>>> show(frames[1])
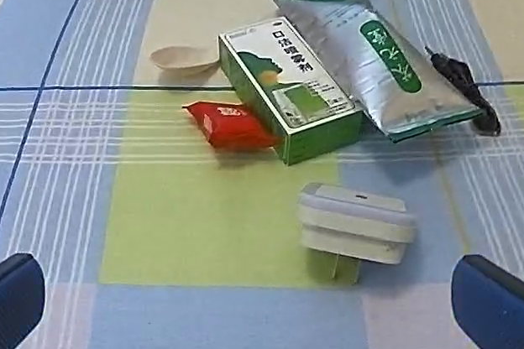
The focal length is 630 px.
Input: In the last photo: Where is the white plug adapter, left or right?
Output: right
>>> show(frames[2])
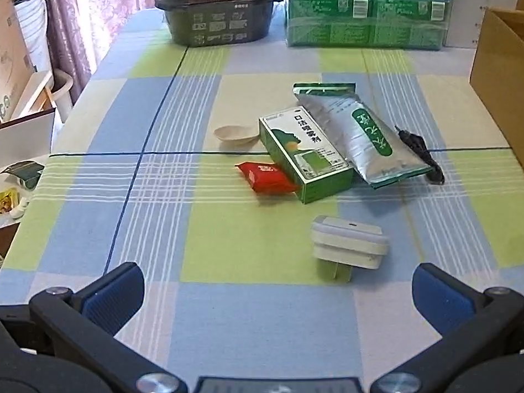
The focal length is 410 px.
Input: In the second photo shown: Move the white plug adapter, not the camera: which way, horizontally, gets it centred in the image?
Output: left
